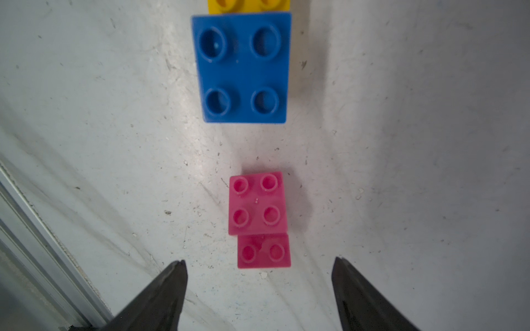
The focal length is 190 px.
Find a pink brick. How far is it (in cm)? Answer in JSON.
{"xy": [264, 251], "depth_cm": 10.7}
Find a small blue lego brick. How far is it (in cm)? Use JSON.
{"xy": [241, 43], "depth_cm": 5.9}
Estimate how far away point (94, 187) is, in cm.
13.6
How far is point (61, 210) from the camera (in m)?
0.148
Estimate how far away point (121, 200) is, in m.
0.139
